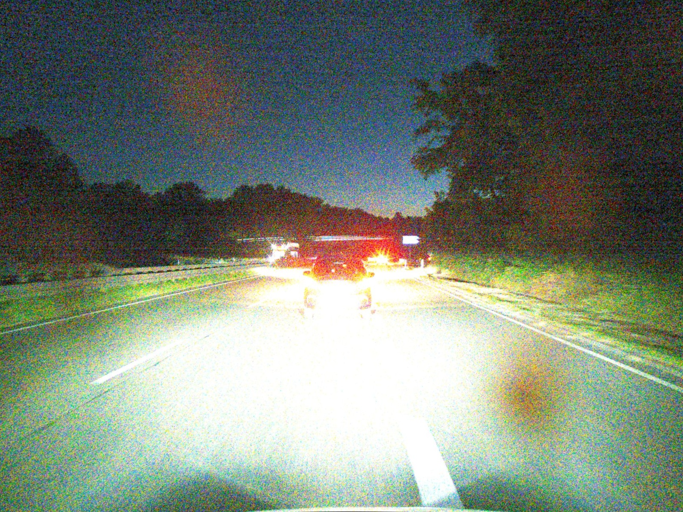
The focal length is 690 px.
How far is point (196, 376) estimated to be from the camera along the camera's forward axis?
348 inches

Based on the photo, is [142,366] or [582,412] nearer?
[582,412]

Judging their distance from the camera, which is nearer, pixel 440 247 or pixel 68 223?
pixel 440 247

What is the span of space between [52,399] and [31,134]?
6925 cm

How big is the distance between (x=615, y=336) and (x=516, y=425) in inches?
271

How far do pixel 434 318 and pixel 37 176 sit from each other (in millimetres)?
60639

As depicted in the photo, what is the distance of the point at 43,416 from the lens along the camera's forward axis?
21.6ft

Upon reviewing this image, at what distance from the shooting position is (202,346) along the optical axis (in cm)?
1157

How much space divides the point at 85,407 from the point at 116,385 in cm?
103

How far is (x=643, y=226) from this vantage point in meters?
21.4

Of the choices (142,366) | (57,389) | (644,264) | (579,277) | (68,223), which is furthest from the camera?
(68,223)

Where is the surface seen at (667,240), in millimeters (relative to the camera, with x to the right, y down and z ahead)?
(8505, -377, 17873)

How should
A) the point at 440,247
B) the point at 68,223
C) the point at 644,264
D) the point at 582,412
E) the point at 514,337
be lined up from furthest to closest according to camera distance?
the point at 68,223 → the point at 440,247 → the point at 644,264 → the point at 514,337 → the point at 582,412

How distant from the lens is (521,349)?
11.6 m

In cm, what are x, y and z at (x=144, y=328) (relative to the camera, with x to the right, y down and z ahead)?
(-411, 144, 1438)

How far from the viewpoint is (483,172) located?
37005 millimetres

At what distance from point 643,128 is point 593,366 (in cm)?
664

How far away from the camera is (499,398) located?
25.0 ft

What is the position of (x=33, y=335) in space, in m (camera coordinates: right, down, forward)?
(-5.75, 1.41, 12.91)

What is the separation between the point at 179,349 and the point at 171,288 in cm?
1594

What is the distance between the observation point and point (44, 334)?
13047 mm

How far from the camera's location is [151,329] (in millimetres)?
14288

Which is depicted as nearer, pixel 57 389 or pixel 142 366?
pixel 57 389
